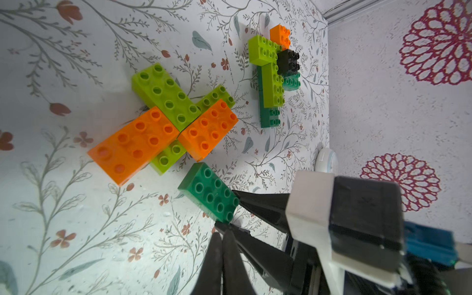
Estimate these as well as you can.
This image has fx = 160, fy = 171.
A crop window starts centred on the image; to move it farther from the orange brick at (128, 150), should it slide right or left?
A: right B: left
A
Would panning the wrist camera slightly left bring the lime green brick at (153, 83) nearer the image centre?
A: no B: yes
B
